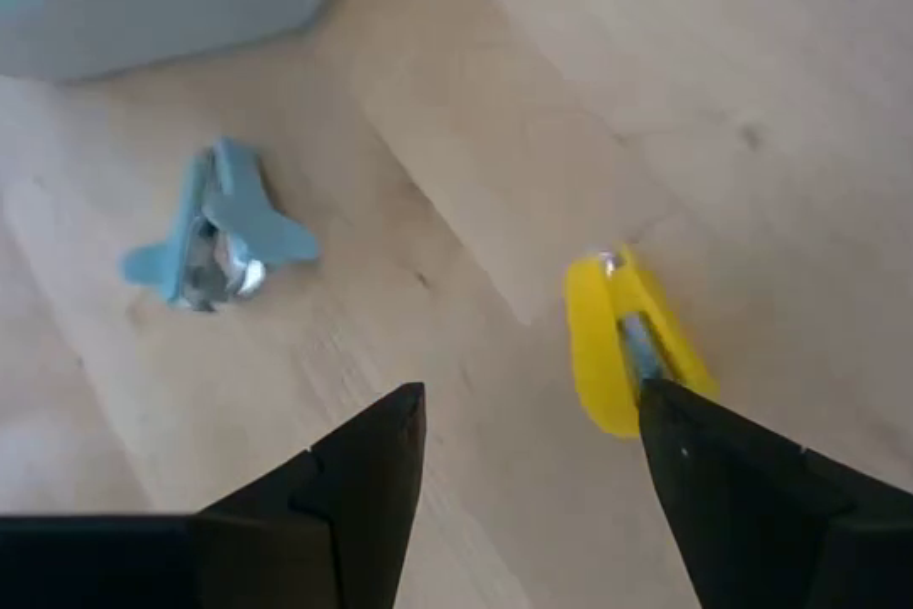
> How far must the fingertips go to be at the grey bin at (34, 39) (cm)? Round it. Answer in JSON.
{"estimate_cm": 19}
